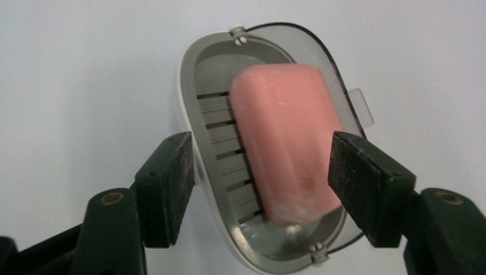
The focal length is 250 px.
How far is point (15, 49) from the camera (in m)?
0.18
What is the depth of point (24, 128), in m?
0.17
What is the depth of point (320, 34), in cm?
19.4
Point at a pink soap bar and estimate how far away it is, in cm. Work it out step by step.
Position in the image: (284, 110)
Opposite edges: (270, 65), (319, 218)
Apparent size = sqrt((319 - 270)**2 + (218 - 65)**2) = 161 px
Actual size ~ 7.3 cm
Depth = focal length * actual size / apparent size = 250 * 7.3 / 161 = 11.3 cm
